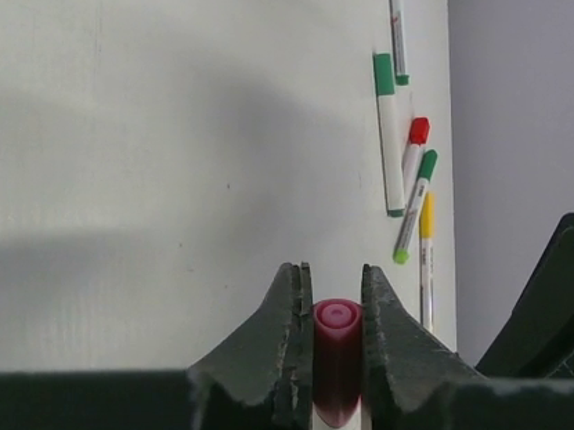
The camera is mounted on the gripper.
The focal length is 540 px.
From the lens, pixel 263,169 is about 25.7 centimeters away.
Pixel 61,137 lies at roughly 16.3 centimeters from the camera.
In this image, the depth of pixel 292,322 is roughly 9.9 centimeters.
Measured from the camera, pixel 176,310 is 20.3 centimeters away.
